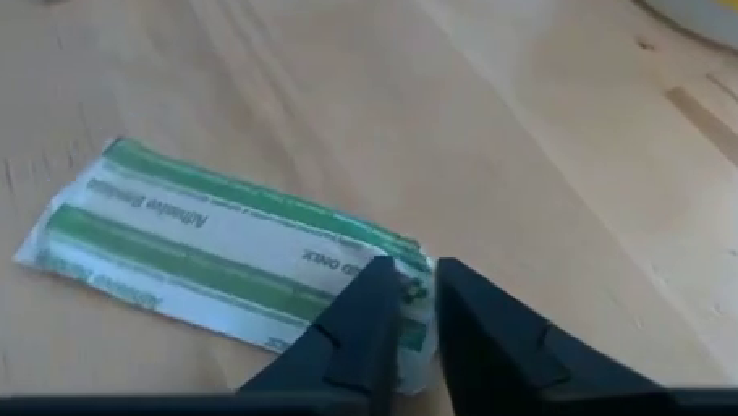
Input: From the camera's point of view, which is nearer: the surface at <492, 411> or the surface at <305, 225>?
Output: the surface at <492, 411>
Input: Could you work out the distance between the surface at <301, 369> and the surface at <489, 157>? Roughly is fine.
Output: 9 cm
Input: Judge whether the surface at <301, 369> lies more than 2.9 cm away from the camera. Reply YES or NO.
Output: YES
